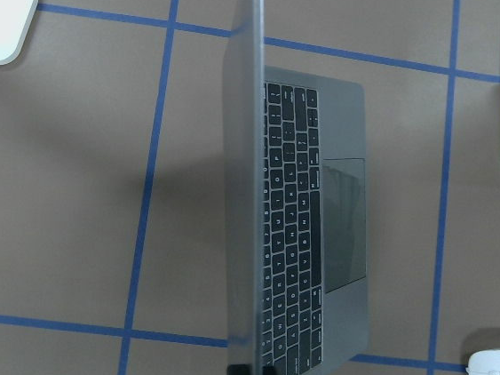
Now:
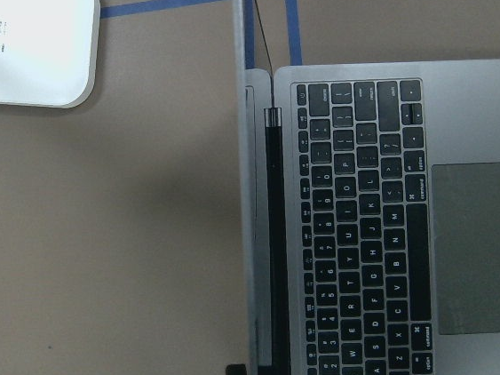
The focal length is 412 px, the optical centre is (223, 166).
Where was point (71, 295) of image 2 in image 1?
out of view
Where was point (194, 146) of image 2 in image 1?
[82, 113]
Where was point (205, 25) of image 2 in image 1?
[109, 35]
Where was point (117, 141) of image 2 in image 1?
[26, 97]
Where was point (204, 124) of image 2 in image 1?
[92, 100]
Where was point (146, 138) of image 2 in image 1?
[48, 100]
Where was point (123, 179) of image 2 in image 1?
[23, 125]
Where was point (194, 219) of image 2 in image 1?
[69, 163]
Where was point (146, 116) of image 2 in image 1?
[52, 85]
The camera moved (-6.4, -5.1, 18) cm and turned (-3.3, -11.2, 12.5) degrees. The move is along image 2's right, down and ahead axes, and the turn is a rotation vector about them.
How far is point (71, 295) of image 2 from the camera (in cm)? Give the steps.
Same point in image 1: out of view, so can't triangulate
Depth: about 37.9 cm
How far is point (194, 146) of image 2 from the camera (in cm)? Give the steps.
Same point in image 1: (82, 113)
Lens distortion: small
With the camera's turn undone = (82, 113) rotated by (3.3, 11.2, -12.5) degrees = (156, 114)
Shift in x = 156 - 194 = -38 px
Pixels from centre = 156 - 223 = -67 px
Depth = (focal length * move right - pixels from centre * move ahead) / shift = (412 * (-6.4) - (-67) * 18) / (-38) = (-2636.8 - (-1206)) / (-38) = -1430.8 / (-38) = 37.7 cm
